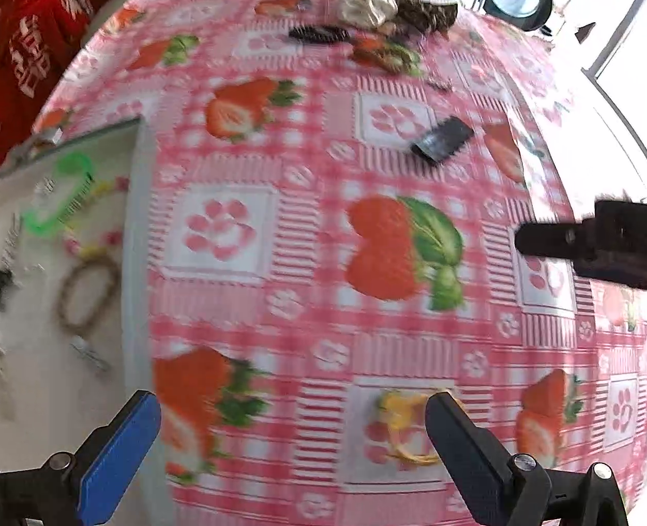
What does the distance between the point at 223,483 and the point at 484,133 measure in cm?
35.7

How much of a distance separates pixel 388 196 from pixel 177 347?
175 millimetres

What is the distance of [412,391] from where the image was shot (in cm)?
17.8

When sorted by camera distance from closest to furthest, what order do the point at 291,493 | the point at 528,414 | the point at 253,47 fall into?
the point at 291,493 → the point at 528,414 → the point at 253,47

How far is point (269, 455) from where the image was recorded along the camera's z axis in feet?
0.518

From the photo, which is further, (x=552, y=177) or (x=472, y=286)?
(x=552, y=177)

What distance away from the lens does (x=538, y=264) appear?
0.219m

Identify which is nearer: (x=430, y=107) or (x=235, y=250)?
(x=235, y=250)

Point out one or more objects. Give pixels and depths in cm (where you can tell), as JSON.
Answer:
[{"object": "brown bead bracelet", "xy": [89, 291]}, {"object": "white tray", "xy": [135, 237], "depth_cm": 17.1}, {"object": "green comb", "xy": [81, 189], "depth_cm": 18.3}, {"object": "yellow hair clip", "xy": [400, 425], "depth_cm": 16.9}]

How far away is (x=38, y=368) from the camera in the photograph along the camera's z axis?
0.150m

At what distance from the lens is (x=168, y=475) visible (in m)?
0.145

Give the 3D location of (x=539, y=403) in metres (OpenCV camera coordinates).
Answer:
(0.164, 0.096, 0.179)

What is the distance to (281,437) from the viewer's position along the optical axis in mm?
162

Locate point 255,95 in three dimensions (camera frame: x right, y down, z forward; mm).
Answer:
(-57, -153, 255)

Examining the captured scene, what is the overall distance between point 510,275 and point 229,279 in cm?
20.2

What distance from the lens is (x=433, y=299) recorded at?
20.0cm

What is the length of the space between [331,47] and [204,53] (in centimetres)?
13.9

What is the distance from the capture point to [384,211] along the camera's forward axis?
0.220 m
